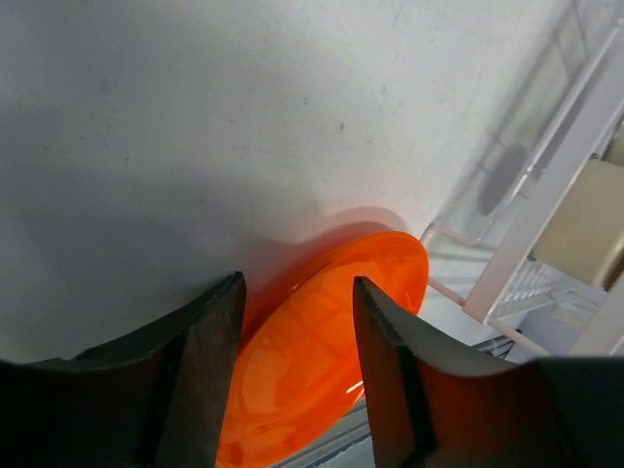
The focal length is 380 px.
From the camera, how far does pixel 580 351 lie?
0.603ft

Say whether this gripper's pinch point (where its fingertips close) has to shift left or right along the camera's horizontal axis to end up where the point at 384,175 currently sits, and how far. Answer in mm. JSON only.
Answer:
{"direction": "right", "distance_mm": 41}

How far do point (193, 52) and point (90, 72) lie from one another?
2.5 cm

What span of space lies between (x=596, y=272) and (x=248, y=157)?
213 millimetres

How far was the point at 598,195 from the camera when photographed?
21.6 centimetres

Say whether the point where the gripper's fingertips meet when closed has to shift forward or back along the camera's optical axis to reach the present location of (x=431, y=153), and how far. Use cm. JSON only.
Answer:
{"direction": "forward", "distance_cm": 5.1}

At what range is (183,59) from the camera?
9.7 cm

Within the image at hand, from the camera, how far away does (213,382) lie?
0.107m

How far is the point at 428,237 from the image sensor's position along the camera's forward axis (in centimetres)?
24.5

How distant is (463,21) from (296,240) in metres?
0.119

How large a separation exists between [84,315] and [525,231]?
205mm

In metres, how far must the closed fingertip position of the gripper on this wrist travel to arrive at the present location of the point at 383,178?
0.069

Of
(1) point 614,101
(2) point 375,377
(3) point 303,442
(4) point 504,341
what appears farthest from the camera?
(4) point 504,341

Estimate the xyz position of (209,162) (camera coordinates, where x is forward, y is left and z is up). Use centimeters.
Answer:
(11.7, 3.1, 2.3)

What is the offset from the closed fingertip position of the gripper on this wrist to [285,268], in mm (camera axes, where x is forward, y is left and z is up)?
(17, 5, 4)

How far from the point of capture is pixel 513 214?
0.341 meters

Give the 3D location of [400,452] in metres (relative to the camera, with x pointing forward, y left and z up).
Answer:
(0.074, -0.017, -0.042)

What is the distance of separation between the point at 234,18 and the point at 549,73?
0.237 metres

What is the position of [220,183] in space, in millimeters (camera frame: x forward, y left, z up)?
(123, 29, 17)

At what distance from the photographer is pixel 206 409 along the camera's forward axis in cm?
10.1

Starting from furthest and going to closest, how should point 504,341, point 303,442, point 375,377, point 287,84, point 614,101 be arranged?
1. point 504,341
2. point 303,442
3. point 614,101
4. point 287,84
5. point 375,377

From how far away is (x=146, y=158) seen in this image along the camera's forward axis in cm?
10.3

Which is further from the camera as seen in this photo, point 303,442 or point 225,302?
point 303,442

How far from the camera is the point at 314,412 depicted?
232 millimetres

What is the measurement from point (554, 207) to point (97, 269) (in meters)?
0.207

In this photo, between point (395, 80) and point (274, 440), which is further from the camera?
point (274, 440)

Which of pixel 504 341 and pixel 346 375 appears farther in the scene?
pixel 504 341
